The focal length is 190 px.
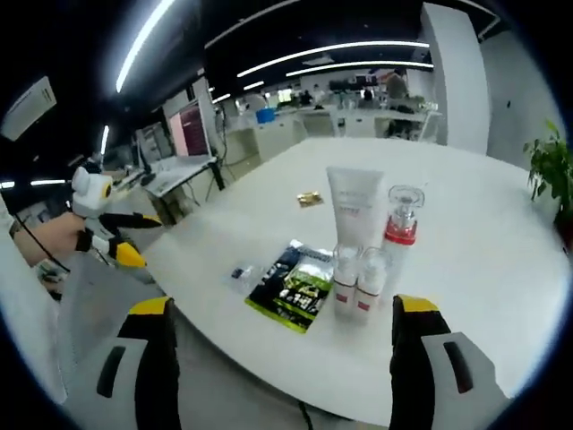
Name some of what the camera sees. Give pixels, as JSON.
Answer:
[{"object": "counter", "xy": [501, 269]}]

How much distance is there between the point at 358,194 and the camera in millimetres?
184

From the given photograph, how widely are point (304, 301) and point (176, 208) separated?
5.899 feet

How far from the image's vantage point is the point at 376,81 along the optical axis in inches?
134.89

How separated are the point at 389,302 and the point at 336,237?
17.4 centimetres

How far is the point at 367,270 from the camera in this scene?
166mm

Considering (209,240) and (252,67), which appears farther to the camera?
(252,67)

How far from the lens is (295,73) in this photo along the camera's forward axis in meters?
4.109

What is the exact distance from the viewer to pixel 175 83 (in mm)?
457

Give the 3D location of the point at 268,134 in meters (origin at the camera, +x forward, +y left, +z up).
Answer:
(2.718, 0.233, 1.248)

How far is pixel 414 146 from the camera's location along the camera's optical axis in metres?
0.763

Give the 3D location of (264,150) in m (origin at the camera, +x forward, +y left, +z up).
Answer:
(2.938, 0.304, 1.058)

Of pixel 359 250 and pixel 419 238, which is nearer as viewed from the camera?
pixel 359 250

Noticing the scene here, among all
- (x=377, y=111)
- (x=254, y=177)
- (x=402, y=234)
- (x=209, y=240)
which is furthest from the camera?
(x=377, y=111)

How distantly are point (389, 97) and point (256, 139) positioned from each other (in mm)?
2894

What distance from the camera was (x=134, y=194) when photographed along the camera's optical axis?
1397mm

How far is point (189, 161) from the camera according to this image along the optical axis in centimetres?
73.1

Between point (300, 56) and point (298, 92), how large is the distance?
3.615ft
